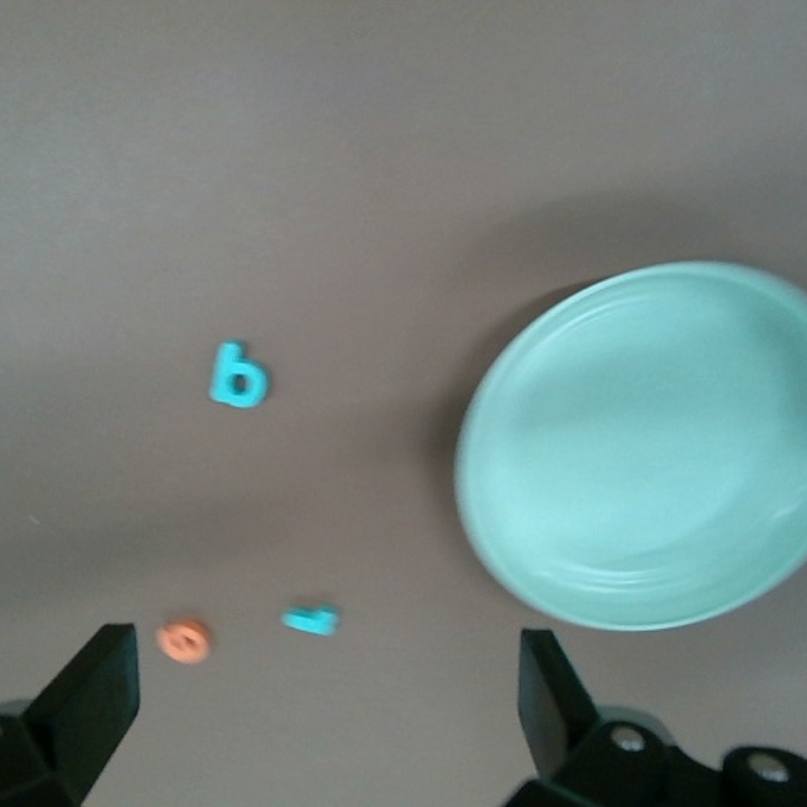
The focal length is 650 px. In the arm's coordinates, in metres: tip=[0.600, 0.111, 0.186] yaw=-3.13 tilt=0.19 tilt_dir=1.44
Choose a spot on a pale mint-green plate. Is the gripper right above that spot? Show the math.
Pale mint-green plate: at (664, 448)
Spot straight below the gripper: (362, 412)
Gap right in the picture ≈ 0.160 m
Gap up in the picture ≈ -0.020 m
Picture right, in the arm's axes = (cos(yaw), sin(yaw)) = (cos(-3.13), sin(-3.13)) = (-1.000, -0.012)
Picture up, in the arm's axes = (-sin(yaw), cos(yaw)) = (0.012, -1.000)
Move = gap right · picture right + gap up · picture up = 0.160 · (-1.000, -0.012) + (-0.020) · (0.012, -1.000) = (-0.160, 0.018) m
Target = tip + move = (0.600, 0.111) + (-0.160, 0.018) = (0.440, 0.129) m
Distance to move = √((-0.160)² + 0.018²) = 0.161 m
Lined up (within 0.02 m)? 0.161 ≥ 0.02, so no
